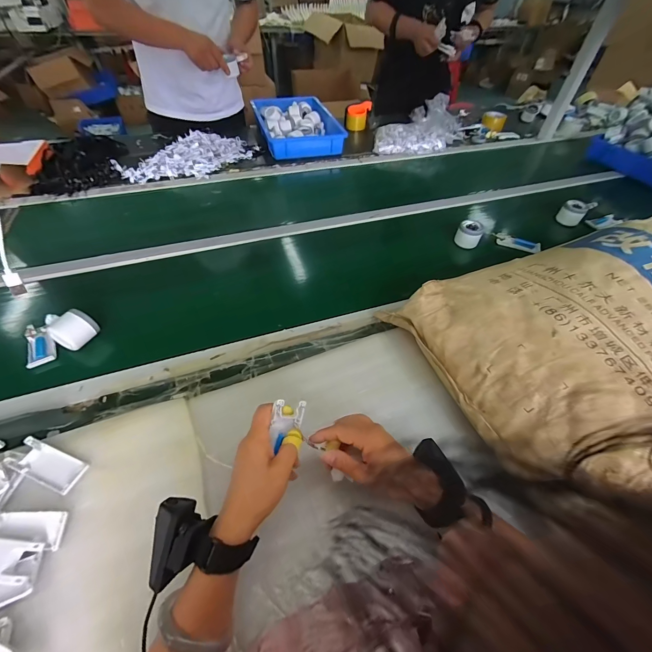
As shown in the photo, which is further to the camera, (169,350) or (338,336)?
(169,350)

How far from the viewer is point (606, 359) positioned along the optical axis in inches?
15.92

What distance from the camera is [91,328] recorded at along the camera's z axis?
0.555 metres

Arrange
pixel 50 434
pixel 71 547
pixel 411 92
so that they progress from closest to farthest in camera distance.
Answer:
1. pixel 71 547
2. pixel 50 434
3. pixel 411 92

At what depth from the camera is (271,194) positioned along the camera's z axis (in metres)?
1.382

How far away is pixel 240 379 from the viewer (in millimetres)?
530

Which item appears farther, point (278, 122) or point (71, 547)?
point (278, 122)

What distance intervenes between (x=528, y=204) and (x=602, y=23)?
60.4 cm

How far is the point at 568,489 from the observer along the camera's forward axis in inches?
14.67

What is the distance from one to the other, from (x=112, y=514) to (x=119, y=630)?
11.5cm

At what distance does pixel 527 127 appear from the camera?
4.773 feet

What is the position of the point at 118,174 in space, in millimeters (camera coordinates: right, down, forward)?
(-658, -482, 953)

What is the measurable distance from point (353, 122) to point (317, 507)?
4.548 feet

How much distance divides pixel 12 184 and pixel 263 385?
1.004 meters

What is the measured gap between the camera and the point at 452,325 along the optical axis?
48.2 centimetres

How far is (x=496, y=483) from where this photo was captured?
440 millimetres

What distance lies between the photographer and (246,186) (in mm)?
1197

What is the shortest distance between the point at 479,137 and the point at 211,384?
4.543 ft

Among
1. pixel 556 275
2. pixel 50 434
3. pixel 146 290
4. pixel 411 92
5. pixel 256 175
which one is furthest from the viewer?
pixel 411 92

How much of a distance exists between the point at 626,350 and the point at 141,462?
68.6cm

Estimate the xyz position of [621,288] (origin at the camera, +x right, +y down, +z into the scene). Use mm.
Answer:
(467, -60, 475)

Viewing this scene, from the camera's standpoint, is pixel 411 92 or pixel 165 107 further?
pixel 411 92

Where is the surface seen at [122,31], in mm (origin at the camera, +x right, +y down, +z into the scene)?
(-606, -881, 877)
